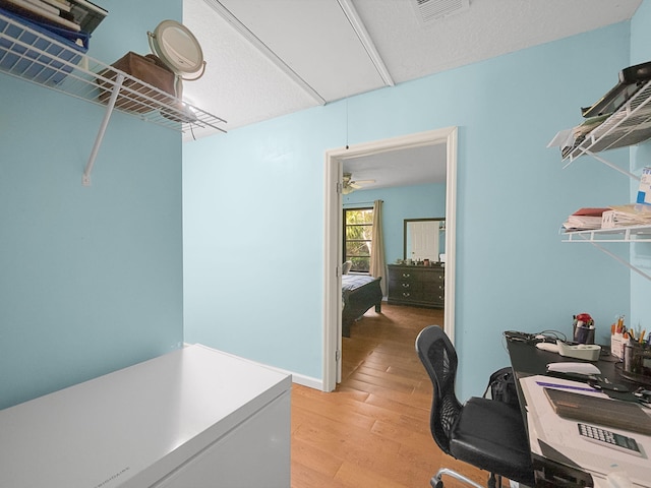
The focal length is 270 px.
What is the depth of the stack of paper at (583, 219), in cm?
120.9
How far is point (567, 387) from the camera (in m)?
1.034
